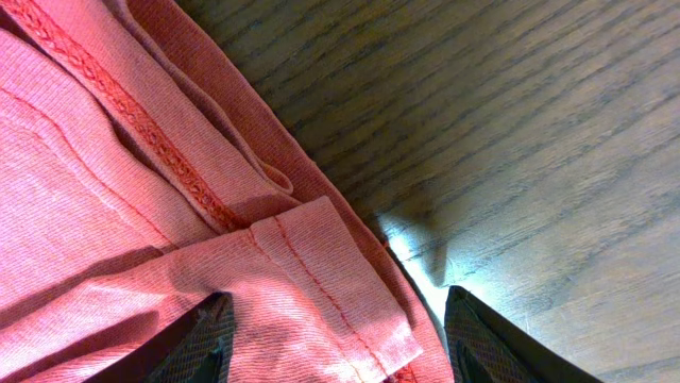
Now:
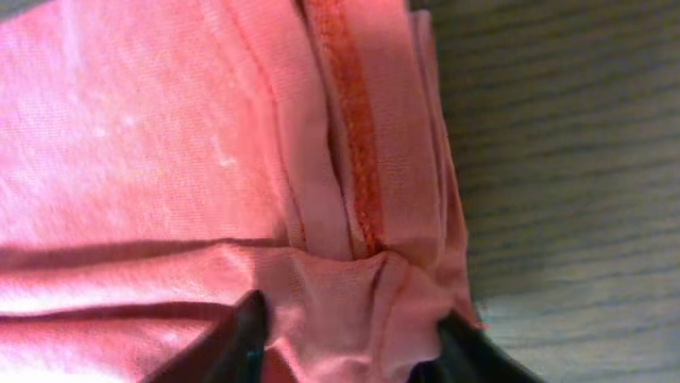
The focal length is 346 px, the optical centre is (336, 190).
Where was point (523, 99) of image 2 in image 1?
[296, 21]
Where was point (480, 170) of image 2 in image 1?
[294, 107]
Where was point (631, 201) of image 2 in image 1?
[447, 80]
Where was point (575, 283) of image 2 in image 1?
[436, 179]
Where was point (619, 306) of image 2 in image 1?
[486, 184]
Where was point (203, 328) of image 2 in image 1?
[118, 351]
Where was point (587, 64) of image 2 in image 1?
out of view
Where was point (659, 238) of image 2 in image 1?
[489, 105]
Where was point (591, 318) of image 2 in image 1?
[467, 205]
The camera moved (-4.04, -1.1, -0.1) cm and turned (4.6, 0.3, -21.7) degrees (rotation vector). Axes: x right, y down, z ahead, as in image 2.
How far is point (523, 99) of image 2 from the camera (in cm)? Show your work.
Match in image 1: (296, 21)
Lens distortion: small
Corrected for the turn = (296, 21) rotated by (-4.6, -0.3, 21.7) degrees = (354, 51)
Shift in x = 354 − 523 = -169 px
Pixels from centre = 354 − 336 = 18 px
Depth = (focal length × move right − pixels from centre × move ahead) ÷ shift = (346 × (-4.04) − 18 × (-0.1)) ÷ (-169) = (-1397.84 − (-1.8)) ÷ (-169) = -1396.04 ÷ (-169) = 8.3 cm
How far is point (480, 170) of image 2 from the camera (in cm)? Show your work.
Match in image 1: (294, 107)
Lens distortion: small
Corrected for the turn = (294, 107) rotated by (-4.6, -0.3, 21.7) degrees = (321, 125)
Shift in x = 321 − 480 = -159 px
Pixels from centre = 321 − 336 = -15 px
Depth = (focal length × move right − pixels from centre × move ahead) ÷ shift = (346 × (-4.04) − (-15) × (-0.1)) ÷ (-159) = (-1397.84 − 1.5) ÷ (-159) = -1399.34 ÷ (-159) = 8.8 cm
